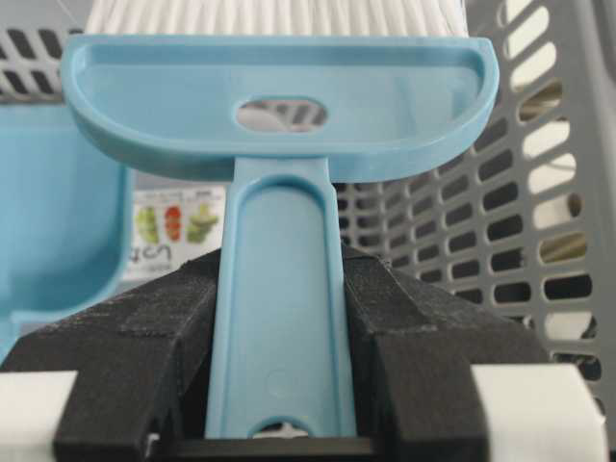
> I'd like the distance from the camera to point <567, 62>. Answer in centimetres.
Around 24.7 cm.
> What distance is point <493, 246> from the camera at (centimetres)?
Around 30.5 cm.
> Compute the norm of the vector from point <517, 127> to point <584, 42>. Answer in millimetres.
Around 51 mm.
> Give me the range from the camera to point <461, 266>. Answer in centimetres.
Around 35.2 cm.
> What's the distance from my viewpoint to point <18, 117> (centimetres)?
Around 37.1 cm.
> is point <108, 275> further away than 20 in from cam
No.
